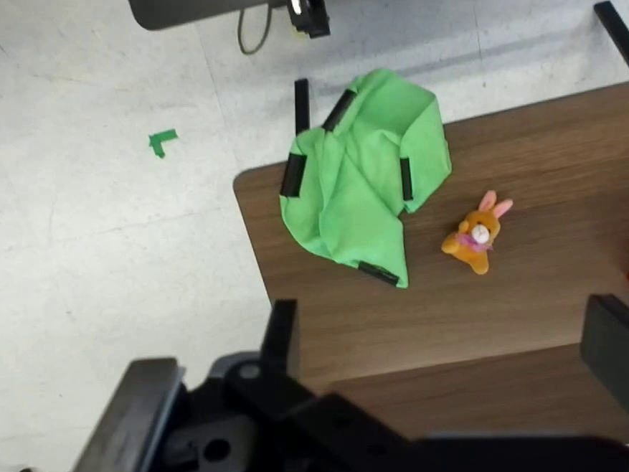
1. What does the crumpled green cloth seen at [366, 179] measure across? Give it in cm. Roughly is fine.
~16 cm.
2. Depth reading at the crumpled green cloth seen at [366, 179]? Give it in cm. Roughly is fine.
~57 cm.
